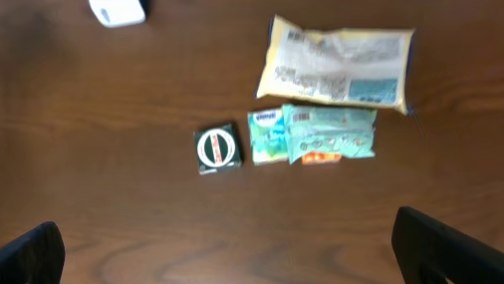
[request] What is the distance that the fingertips are from the large pale packet at (338, 67) (millimetres)?
[reply] approx 432 millimetres
